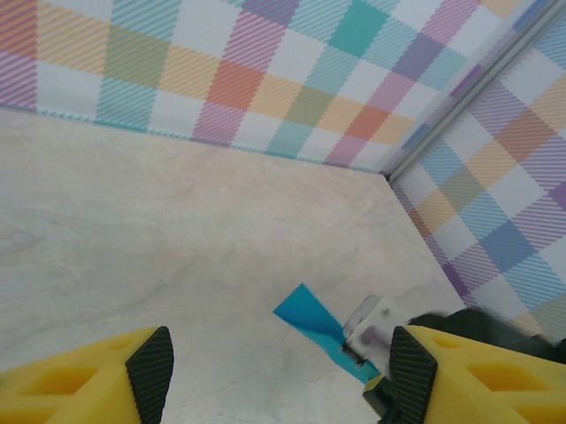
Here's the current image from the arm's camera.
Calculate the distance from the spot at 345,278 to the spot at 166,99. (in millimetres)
459 millimetres

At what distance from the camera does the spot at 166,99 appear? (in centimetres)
62.3 centimetres

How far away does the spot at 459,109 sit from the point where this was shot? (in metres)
0.852 metres

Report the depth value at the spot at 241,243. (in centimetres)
57.5 centimetres

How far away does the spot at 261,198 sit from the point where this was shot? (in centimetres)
67.0 centimetres

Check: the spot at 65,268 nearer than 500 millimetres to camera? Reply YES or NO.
YES

